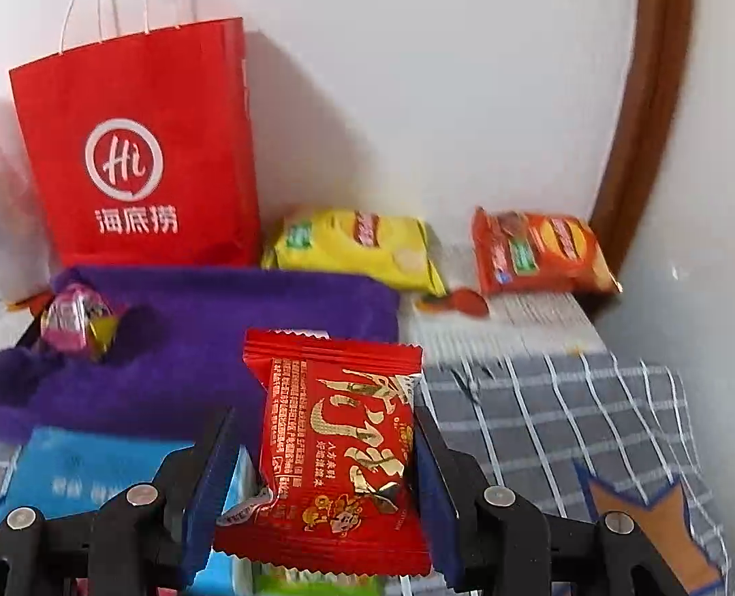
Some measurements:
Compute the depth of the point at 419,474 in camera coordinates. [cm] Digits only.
9.3
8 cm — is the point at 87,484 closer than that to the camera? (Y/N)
N
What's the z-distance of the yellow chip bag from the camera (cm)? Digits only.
43.6
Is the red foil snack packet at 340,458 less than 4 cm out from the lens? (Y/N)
N
